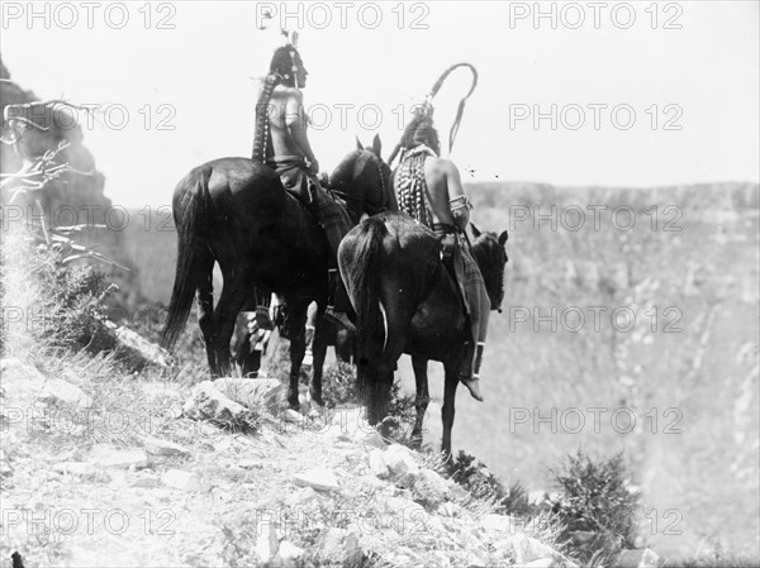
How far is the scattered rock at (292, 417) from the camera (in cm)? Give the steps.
Endpoints: (282, 413), (305, 421)
Actual span ≈ 21.1 cm
Span in pixels = √((305 - 282)² + (421 - 413)²) = 24 px
Focal length ≈ 1190 px
Depth = focal length × actual span / span in pixels = 1190 × 21.1 / 24 = 1046.2 cm
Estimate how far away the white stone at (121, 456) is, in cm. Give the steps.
Endpoints: (89, 454), (148, 460)
Actual span ≈ 39.9 cm
Span in pixels = √((148 - 89)² + (460 - 454)²) = 59 px
Depth = focal length × actual span / span in pixels = 1190 × 39.9 / 59 = 804.8 cm
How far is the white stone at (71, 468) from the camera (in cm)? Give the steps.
Endpoints: (53, 467), (94, 469)
Actual span ≈ 27.2 cm
Span in pixels = √((94 - 53)² + (469 - 467)²) = 41 px
Depth = focal length × actual span / span in pixels = 1190 × 27.2 / 41 = 789.5 cm
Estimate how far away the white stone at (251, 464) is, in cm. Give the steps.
Endpoints: (237, 464), (262, 464)
Actual span ≈ 17.9 cm
Span in pixels = 262 - 237 = 25 px
Depth = focal length × actual span / span in pixels = 1190 × 17.9 / 25 = 852.0 cm
